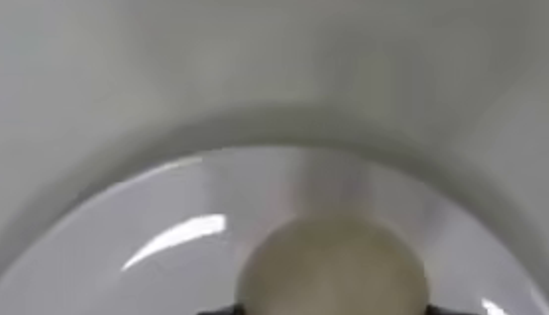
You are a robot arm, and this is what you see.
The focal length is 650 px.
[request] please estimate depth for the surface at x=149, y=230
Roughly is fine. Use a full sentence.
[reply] The distance from the camera to the surface at x=149, y=230 is 315 mm.
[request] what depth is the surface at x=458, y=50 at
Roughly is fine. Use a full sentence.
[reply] The camera is separated from the surface at x=458, y=50 by 348 mm.
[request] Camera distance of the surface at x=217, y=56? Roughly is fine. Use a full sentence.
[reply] Along the camera's viewing axis, the surface at x=217, y=56 is 342 mm out.
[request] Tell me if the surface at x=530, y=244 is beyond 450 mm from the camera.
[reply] no
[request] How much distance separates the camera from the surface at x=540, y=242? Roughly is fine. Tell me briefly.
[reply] The scene depth at the surface at x=540, y=242 is 341 mm.
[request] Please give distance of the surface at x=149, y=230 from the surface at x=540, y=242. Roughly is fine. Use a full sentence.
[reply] From the surface at x=149, y=230 to the surface at x=540, y=242 it is 205 mm.
